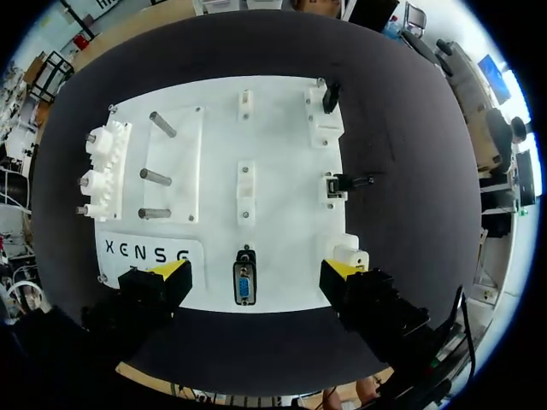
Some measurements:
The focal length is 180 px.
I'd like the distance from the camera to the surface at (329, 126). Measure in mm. 149mm.
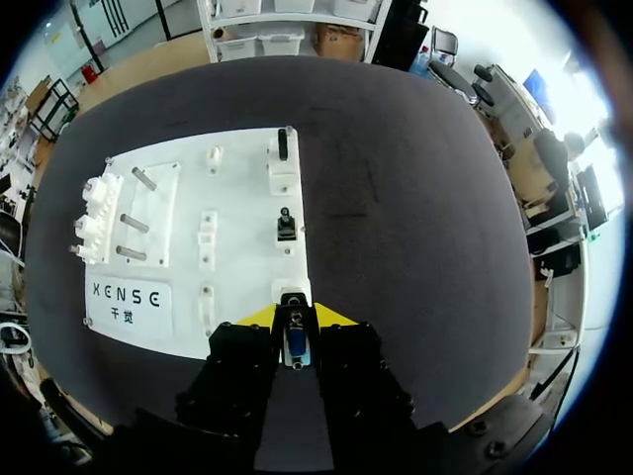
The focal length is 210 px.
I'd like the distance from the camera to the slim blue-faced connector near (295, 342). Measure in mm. 94mm.
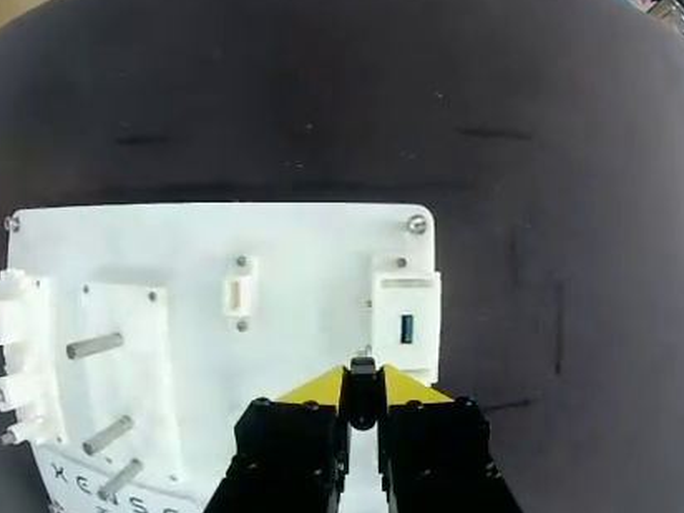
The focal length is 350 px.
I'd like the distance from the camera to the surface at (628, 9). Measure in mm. 184mm.
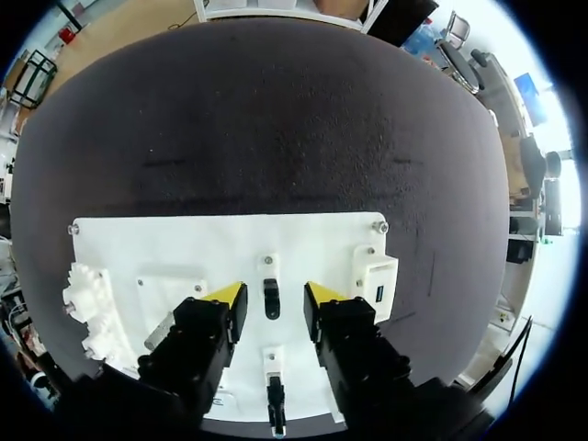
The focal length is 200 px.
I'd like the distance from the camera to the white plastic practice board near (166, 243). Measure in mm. 120mm.
